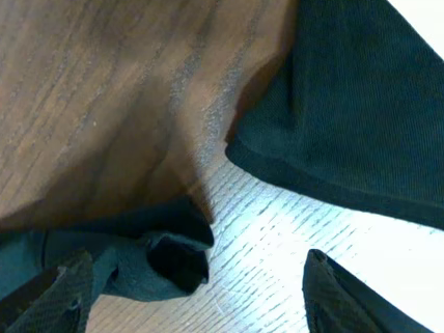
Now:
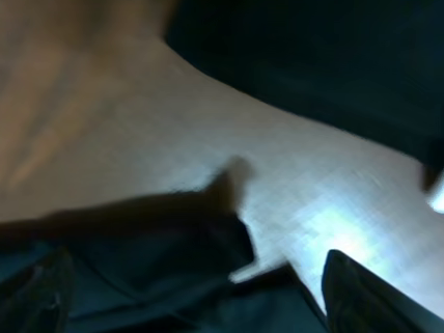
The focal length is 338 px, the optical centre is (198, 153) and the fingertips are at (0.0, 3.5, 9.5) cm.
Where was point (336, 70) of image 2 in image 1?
[387, 172]
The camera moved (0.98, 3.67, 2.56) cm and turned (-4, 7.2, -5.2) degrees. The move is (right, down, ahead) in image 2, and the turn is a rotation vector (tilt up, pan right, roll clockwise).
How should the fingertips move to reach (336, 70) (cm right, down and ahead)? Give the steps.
In image 1: (387, 172)
Lens distortion: small
With the camera's turn undone = (387, 172) rotated by (4, -7.2, 5.2) degrees = (333, 162)
Shift in y = 162 - 70 = 92 px
Pixels from centre = 162 - 153 = 9 px
Depth = (focal length · move down - pixels from centre · move ahead) / shift = (338 · 3.67 - 9 · 2.56) / 92 = (1240.46 - 23.04) / 92 = 1217.42 / 92 = 13.2 cm
Right of the camera = (x - centre x) · depth / focal length = (336 - 198) · 13.2 / 338 = 5.4 cm
Down from the camera = (y - centre y) · depth / focal length = (70 - 153) · 13.2 / 338 = -3.2 cm
From the fingertips = (right, down, depth) - fingertips = (5.4, -3.2, 13.2) - (0.0, 3.5, 9.5) = (5.4, -6.7, 3.7) cm
Between the fingers? no
